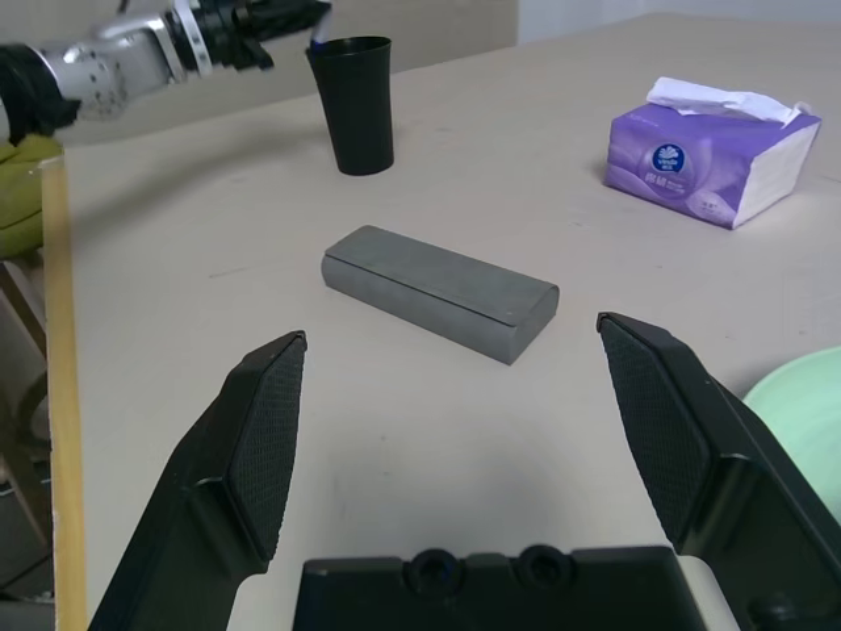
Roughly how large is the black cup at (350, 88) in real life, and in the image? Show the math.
Physical span: about 13.2 cm
Endpoints: (349, 38), (352, 174)
Apparent span = sqrt((352 - 349)^2 + (174 - 38)^2) = 136 px
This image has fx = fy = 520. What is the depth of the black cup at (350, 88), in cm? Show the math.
Depth = focal length * physical span / apparent span = 520 * 13.2 / 136 = 50.5 cm
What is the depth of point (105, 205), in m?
0.538
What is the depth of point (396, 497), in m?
0.240
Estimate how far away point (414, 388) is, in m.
0.294
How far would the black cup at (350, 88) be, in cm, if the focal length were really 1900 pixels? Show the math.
Depth = focal length * physical span / apparent span = 1900 * 13.2 / 136 = 184.4 cm
